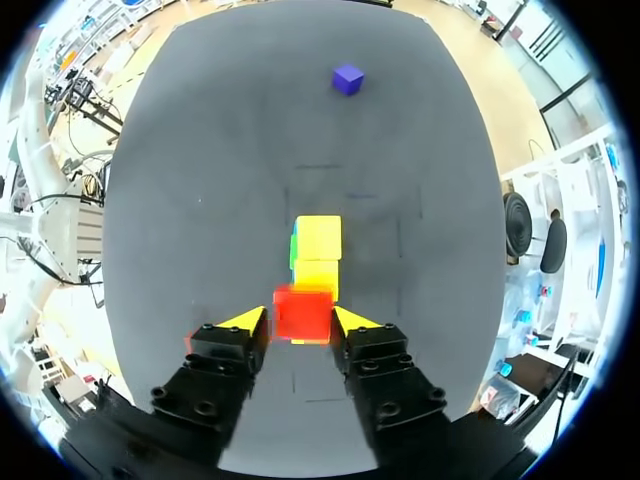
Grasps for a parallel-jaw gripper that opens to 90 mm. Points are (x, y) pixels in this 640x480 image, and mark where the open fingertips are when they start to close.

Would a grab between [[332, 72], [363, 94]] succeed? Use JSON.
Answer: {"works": true}

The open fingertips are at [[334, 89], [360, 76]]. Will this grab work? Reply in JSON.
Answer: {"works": true}

